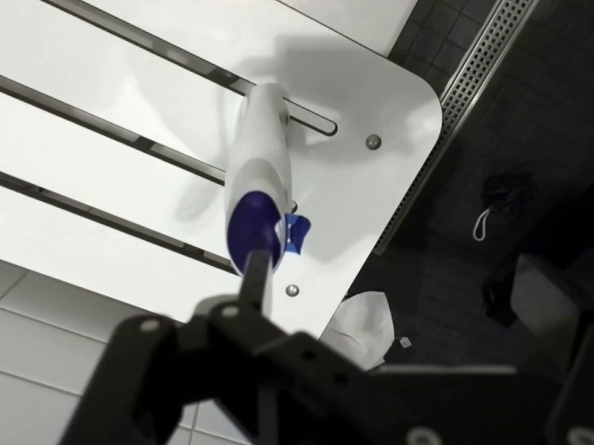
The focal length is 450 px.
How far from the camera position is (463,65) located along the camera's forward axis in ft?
2.928

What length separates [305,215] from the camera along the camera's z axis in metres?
0.466

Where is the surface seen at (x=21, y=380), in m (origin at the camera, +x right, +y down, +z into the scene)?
(-0.247, 0.142, 0.417)

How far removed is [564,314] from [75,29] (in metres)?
0.411

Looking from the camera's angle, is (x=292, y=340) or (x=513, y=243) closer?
(x=292, y=340)

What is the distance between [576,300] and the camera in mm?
124

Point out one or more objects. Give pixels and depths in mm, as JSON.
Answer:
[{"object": "purple cap", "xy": [252, 225], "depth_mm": 219}, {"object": "metal drain grate", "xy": [475, 71], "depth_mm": 897}]

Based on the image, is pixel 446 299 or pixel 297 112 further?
pixel 446 299

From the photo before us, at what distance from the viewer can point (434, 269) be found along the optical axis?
42.89 inches

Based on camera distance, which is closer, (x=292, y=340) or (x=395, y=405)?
(x=395, y=405)

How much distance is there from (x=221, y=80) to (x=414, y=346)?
0.980 m

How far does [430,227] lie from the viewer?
104.3 cm

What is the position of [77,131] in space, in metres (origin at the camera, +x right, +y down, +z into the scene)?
(-0.199, -0.083, 0.420)

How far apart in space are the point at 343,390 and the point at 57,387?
0.430m

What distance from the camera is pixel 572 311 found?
12.4cm

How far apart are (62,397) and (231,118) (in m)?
0.297

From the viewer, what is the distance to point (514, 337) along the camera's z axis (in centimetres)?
118.6

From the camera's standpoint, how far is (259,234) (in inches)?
8.64
